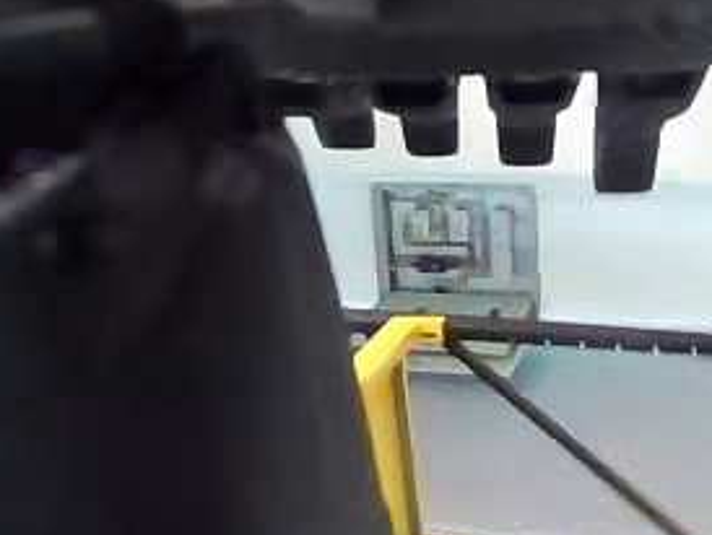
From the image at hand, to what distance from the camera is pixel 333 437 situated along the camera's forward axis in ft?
0.23

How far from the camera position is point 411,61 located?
0.07m

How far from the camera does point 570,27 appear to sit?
2.52 inches

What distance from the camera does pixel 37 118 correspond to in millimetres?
60

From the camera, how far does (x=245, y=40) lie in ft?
0.20

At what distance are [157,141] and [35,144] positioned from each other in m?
0.01

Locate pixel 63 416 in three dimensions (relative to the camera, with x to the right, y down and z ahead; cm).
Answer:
(-2.0, 1.0, 5.7)

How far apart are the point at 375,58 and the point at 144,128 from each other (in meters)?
0.02

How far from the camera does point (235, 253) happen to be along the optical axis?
6.1 centimetres

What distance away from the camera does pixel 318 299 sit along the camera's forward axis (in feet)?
0.23

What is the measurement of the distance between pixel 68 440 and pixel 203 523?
1.2 cm

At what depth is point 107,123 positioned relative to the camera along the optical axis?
0.06 metres

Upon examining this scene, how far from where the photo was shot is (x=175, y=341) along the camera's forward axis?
59 mm

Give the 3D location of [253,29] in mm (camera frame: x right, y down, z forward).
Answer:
(-8, -19, 62)

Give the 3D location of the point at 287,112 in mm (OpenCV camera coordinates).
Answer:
(-8, -19, 94)

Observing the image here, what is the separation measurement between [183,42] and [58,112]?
1.1 centimetres
